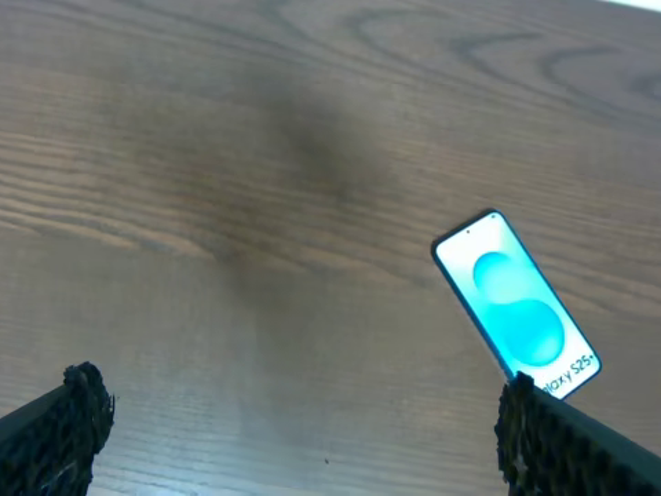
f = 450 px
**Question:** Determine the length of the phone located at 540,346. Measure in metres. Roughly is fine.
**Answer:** 0.16 m

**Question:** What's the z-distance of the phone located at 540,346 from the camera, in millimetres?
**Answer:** 364 mm

